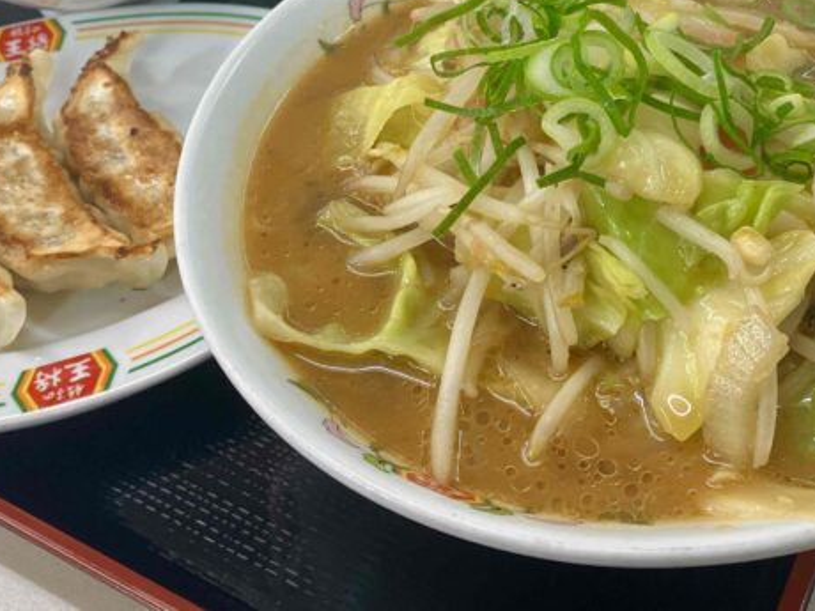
the noodle soup distance from viewpoint: 31.4 centimetres
